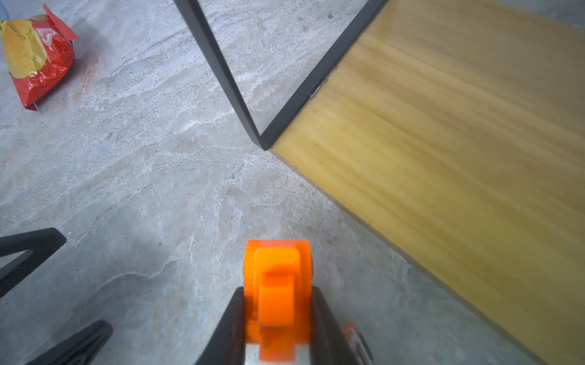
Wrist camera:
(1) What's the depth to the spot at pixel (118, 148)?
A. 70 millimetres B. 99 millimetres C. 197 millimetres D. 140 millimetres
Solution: C
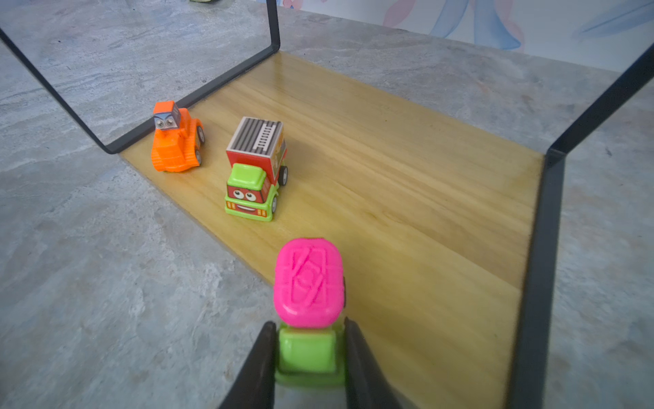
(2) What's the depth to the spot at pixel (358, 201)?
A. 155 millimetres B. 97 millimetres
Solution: A
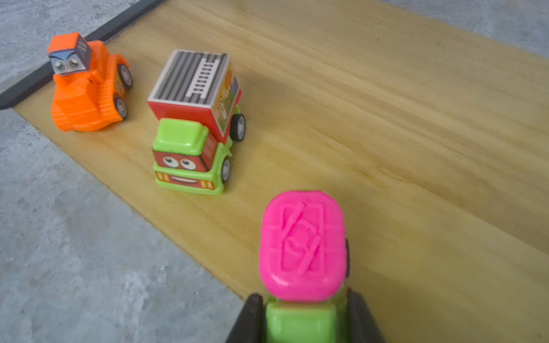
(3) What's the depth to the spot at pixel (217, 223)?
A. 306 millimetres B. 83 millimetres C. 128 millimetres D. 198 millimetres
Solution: C
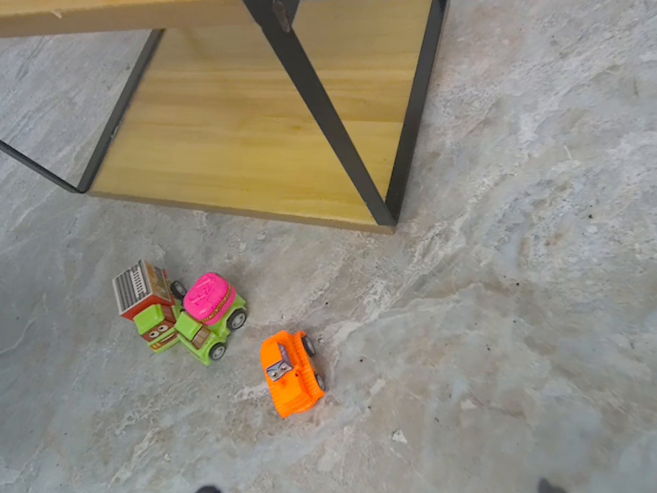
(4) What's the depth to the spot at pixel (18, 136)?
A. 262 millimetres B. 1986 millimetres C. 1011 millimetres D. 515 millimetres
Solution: D
